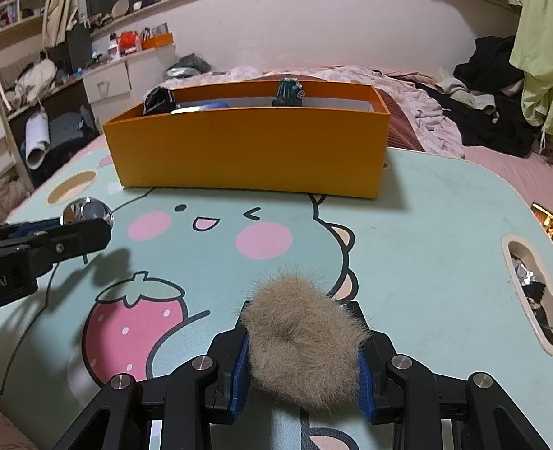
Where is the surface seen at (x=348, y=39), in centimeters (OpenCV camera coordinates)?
(30.6, -85.1, 104.3)

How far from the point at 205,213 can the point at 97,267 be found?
8.4 centimetres

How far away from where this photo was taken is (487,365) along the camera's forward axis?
0.286ft

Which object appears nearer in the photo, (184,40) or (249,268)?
(249,268)

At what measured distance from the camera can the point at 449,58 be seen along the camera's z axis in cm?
95.5

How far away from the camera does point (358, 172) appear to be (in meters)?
0.177

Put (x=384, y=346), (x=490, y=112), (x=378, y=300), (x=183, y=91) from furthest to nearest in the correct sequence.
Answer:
(x=490, y=112) > (x=183, y=91) > (x=378, y=300) > (x=384, y=346)

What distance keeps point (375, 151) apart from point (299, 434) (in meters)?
0.158

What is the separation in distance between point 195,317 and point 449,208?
184 mm

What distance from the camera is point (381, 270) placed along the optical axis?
13.9 centimetres

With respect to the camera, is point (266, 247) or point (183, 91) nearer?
point (266, 247)

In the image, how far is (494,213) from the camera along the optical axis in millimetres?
172

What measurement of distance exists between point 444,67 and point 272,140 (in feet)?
4.363

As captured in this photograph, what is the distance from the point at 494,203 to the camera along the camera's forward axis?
0.182 metres

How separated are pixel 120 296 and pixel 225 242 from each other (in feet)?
0.231

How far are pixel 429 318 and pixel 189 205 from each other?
0.559 feet

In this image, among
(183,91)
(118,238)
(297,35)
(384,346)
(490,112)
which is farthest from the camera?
(297,35)

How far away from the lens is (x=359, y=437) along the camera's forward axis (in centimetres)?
7.6

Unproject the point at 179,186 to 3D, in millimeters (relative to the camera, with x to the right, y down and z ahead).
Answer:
(-79, -32, 216)

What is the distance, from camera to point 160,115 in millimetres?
177

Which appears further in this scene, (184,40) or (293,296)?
(184,40)

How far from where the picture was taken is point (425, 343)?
10.3 centimetres

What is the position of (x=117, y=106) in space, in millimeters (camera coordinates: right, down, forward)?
(-793, -591, 1133)
